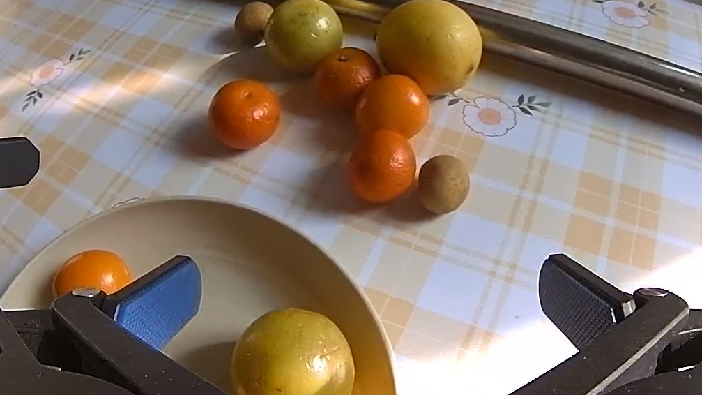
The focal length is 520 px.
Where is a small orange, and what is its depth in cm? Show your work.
Location: (245, 110)
Edges: (208, 114), (280, 114)
Span in the image = 280 − 208 = 72 px
Real span ≈ 3.9 cm
Distance = focal length × real span ÷ span in the image = 520 × 3.9 ÷ 72 = 28.2 cm
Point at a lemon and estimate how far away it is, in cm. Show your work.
Location: (303, 28)
Edges: (273, 59), (330, 7)
Span in the image = √((330 − 273)² + (59 − 7)²) = 77 px
Real span ≈ 4.7 cm
Distance = focal length × real span ÷ span in the image = 520 × 4.7 ÷ 77 = 31.7 cm
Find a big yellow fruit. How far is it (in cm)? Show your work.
Location: (427, 40)
Edges: (386, 17), (476, 70)
Span in the image = √((476 − 386)² + (70 − 17)²) = 104 px
Real span ≈ 5.9 cm
Distance = focal length × real span ÷ span in the image = 520 × 5.9 ÷ 104 = 29.5 cm
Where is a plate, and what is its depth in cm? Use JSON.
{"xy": [256, 264], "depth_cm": 23.0}
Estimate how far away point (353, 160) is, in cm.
25.1
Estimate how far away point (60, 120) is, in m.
0.311
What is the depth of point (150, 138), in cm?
29.6
